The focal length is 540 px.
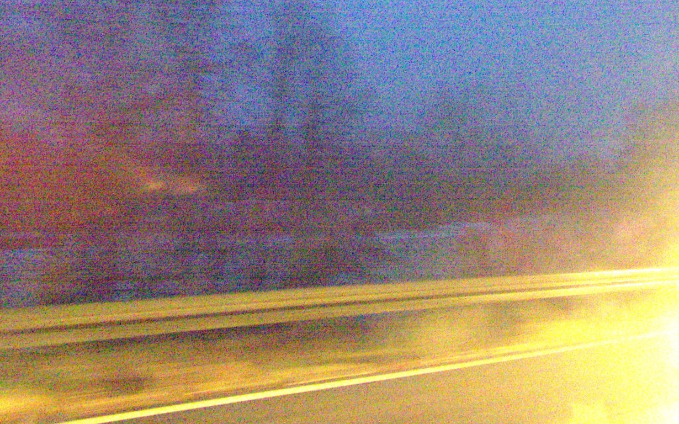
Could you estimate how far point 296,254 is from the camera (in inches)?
1465

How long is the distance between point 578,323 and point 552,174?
140 feet

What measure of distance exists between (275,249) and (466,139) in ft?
42.1

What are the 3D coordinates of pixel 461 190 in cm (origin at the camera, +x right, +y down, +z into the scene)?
(720, -123, 3138)

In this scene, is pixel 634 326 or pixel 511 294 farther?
pixel 634 326

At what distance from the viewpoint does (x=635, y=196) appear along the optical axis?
1897 centimetres

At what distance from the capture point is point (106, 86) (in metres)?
25.5

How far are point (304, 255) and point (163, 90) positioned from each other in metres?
15.2

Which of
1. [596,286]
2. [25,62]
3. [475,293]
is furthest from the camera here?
[25,62]

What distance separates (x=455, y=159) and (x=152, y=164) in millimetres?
16430

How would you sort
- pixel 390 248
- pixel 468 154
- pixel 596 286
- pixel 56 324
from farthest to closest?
1. pixel 56 324
2. pixel 390 248
3. pixel 468 154
4. pixel 596 286

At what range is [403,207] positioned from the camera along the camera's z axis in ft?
104

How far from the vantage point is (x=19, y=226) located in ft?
74.8

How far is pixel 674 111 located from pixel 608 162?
1324 inches

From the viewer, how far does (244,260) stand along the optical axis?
3524 centimetres

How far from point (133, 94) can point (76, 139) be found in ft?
13.9

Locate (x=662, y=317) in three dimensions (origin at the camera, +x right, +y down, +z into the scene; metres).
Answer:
(4.82, 1.52, 7.56)

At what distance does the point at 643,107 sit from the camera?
53.1 metres

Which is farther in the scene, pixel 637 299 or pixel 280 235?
pixel 280 235

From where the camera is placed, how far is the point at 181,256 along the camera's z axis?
2242cm

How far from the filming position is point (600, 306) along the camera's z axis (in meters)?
8.51

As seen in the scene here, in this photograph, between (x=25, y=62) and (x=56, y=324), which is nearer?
(x=25, y=62)

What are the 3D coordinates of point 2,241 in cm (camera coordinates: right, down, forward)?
(-1237, 105, 2203)
